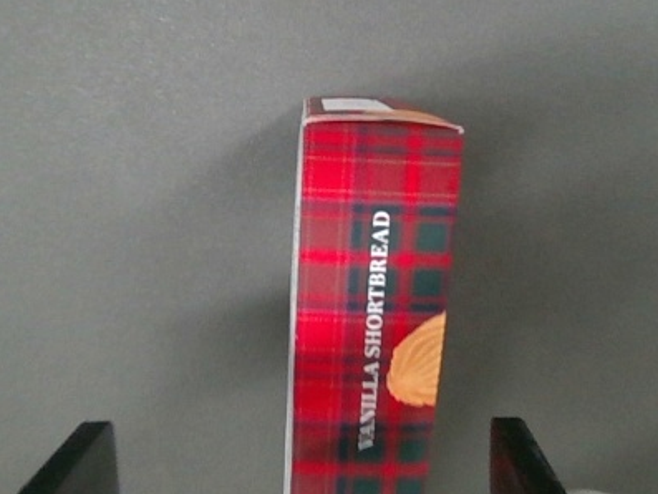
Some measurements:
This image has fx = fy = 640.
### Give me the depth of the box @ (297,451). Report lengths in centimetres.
In this image, the depth of the box @ (297,451) is roughly 18.2 centimetres.

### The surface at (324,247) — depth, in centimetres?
From the viewpoint of this photo, the surface at (324,247) is 16.3 centimetres away.

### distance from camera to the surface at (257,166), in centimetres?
The surface at (257,166) sits 25.8 centimetres from the camera.

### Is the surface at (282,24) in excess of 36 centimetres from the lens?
No

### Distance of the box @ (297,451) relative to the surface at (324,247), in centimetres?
Measured in 3D, the distance from the surface at (324,247) to the box @ (297,451) is 6.0 centimetres.

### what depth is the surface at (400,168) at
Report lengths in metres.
Along the camera's viewing axis, the surface at (400,168) is 0.158 metres out.

